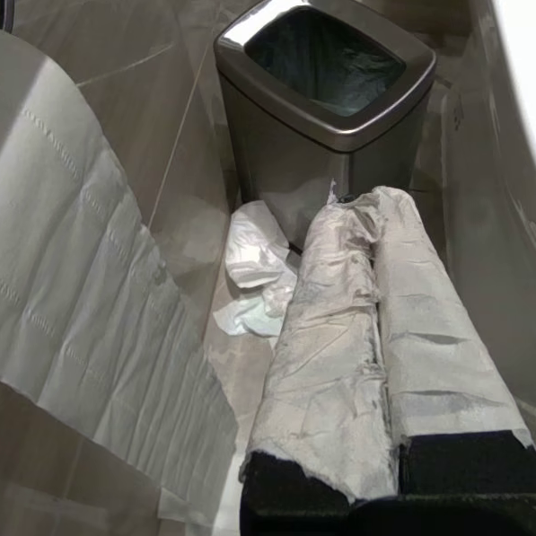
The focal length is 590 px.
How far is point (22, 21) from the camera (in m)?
0.32
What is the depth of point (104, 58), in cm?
42.8
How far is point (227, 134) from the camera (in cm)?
84.3
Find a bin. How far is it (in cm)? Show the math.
Pixel: (324, 70)
Endpoints: (234, 151), (423, 43)
Span in the image = √((423 - 234)² + (151 - 43)²) = 218 px
Real span ≈ 26.9 cm
Depth = focal length × real span / span in the image = 590 × 26.9 / 218 = 72.8 cm
